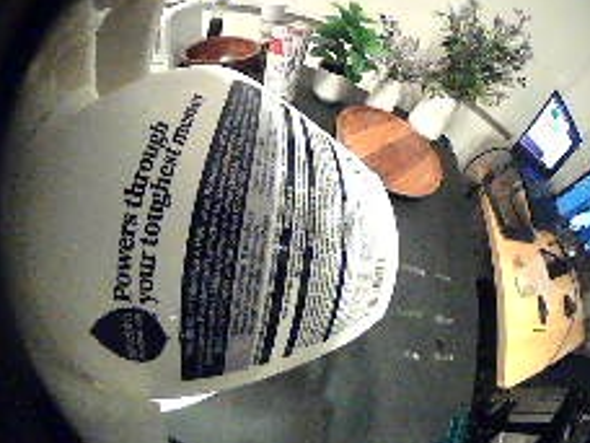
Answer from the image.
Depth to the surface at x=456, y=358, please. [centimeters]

21.0 cm

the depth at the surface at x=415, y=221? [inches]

12.7 in

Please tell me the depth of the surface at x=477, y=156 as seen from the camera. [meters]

0.394 m

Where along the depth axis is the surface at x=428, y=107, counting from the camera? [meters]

0.347 m

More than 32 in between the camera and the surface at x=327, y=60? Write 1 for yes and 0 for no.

0

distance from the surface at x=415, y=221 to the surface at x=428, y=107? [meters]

0.296 m

